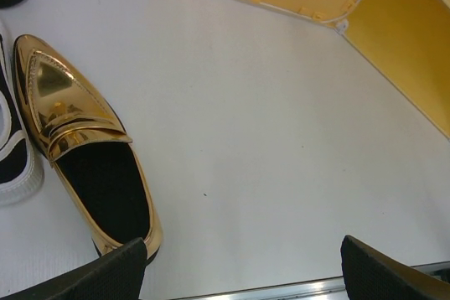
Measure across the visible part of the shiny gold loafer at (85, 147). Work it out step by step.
Physical size ≈ 8.2 cm
Endpoints: (53, 167), (122, 126)
Size in pixels = √((122 - 53)² + (167 - 126)²) = 80 px
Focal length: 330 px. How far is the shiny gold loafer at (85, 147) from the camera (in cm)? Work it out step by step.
Depth = focal length × physical size / size in pixels = 330 × 8.2 / 80 = 33.8 cm
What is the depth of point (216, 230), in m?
0.44
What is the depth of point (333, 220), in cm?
51.1
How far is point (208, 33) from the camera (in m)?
0.51
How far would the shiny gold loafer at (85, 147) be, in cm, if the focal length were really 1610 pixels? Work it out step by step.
Depth = focal length × physical size / size in pixels = 1610 × 8.2 / 80 = 165.0 cm
